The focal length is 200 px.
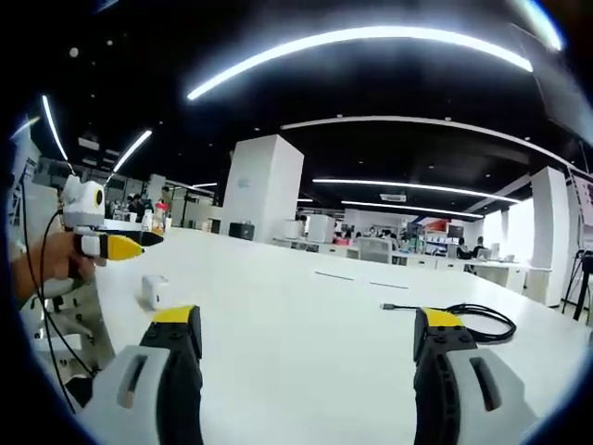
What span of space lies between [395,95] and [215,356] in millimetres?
2897

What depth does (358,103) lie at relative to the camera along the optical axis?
2.342 metres

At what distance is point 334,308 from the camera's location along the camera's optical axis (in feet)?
1.045

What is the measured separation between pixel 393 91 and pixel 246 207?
296.9 centimetres

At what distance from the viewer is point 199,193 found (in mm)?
5078

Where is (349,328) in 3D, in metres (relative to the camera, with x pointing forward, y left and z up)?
(0.240, -0.058, -0.142)

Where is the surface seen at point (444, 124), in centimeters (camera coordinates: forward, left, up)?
(201.9, -196.4, 145.5)

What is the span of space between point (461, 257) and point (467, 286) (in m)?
2.857

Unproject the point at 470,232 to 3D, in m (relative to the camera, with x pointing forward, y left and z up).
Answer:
(4.461, -4.981, -0.192)

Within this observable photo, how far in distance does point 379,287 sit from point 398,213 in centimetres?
534.9

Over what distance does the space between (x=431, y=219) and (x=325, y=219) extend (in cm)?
411.0

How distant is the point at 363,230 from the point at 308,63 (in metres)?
4.522

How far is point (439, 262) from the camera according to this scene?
201.4 cm

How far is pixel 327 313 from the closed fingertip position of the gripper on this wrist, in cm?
18.5

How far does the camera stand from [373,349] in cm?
18.1

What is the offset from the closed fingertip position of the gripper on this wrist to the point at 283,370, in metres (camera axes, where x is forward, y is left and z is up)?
(0.010, 0.032, -0.072)

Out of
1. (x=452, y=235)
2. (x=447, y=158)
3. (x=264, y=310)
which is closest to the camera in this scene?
(x=264, y=310)

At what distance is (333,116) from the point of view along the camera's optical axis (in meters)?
2.763

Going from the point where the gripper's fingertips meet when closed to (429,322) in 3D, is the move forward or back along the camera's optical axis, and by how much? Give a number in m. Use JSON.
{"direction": "back", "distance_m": 0.050}

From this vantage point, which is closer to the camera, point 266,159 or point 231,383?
point 231,383

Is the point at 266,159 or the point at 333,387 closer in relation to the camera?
the point at 333,387

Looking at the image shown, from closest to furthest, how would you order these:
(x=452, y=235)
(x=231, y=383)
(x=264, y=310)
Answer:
(x=231, y=383) < (x=264, y=310) < (x=452, y=235)

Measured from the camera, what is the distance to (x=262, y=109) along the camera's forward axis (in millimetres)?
2743

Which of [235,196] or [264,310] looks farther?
[235,196]

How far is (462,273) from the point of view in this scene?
2.690ft

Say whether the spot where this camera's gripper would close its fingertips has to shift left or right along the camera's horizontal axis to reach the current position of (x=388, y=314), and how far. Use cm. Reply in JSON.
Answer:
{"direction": "right", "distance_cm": 12.9}

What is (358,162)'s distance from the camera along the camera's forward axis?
4.208 meters
